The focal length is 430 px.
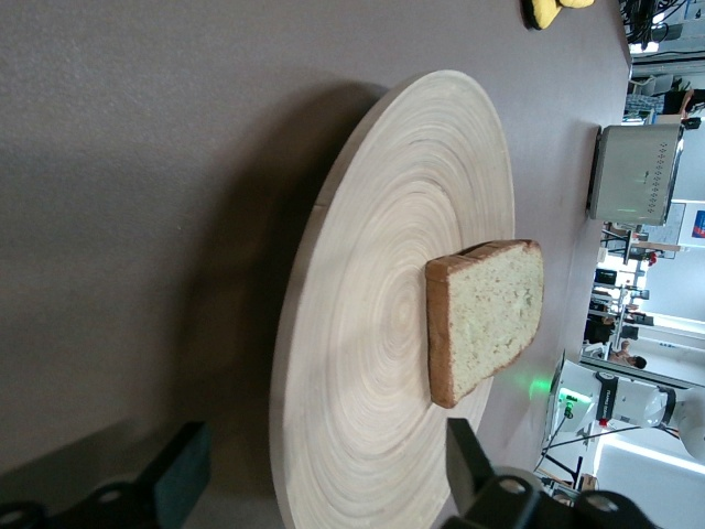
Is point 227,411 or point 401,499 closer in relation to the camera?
point 227,411

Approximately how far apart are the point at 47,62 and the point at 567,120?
78.9 cm

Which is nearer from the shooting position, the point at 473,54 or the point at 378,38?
the point at 378,38

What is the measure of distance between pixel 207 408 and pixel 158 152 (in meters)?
0.10

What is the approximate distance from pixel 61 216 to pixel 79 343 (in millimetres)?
40

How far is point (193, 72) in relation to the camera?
0.492 ft

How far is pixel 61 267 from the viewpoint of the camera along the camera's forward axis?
12.5 cm

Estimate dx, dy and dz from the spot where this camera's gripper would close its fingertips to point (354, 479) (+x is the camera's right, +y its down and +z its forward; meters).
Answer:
(0.009, 0.060, 0.083)

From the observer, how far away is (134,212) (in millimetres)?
141

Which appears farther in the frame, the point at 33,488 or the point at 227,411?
the point at 227,411

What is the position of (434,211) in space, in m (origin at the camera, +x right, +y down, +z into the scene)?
(0.055, -0.041, 0.300)

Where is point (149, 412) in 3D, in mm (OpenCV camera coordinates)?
(-77, 53, 157)

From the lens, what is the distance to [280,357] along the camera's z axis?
151mm

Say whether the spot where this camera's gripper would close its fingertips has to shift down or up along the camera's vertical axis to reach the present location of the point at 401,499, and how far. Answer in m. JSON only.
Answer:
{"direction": "down", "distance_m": 0.096}

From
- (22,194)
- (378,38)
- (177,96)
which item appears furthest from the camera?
(378,38)

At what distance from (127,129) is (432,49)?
0.23 m

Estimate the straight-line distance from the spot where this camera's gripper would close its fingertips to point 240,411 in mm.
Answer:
54

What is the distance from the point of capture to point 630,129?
1.04m

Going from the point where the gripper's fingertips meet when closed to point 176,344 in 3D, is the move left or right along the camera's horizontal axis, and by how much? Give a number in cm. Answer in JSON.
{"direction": "left", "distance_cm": 5.8}

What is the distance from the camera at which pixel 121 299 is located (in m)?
0.14

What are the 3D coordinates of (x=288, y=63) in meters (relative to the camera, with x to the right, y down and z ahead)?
(-0.030, -0.090, 0.186)

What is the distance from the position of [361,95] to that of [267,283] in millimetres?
119

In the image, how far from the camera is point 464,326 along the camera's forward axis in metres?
0.32

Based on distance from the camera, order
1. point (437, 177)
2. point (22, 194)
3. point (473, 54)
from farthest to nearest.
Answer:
point (473, 54)
point (437, 177)
point (22, 194)

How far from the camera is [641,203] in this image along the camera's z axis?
3.460 feet

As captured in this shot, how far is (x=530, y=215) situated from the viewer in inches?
23.89

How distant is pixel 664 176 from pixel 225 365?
1.19 m
